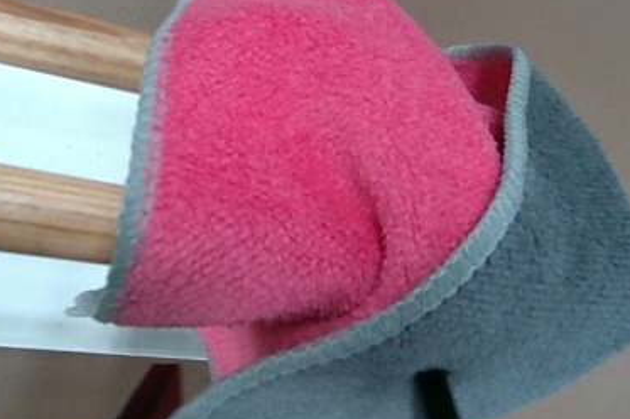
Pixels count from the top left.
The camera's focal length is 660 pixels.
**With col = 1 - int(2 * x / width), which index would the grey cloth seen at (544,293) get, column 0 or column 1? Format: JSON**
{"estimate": "column 0"}

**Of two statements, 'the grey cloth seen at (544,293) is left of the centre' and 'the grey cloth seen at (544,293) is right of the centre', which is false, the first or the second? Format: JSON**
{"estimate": "the first"}

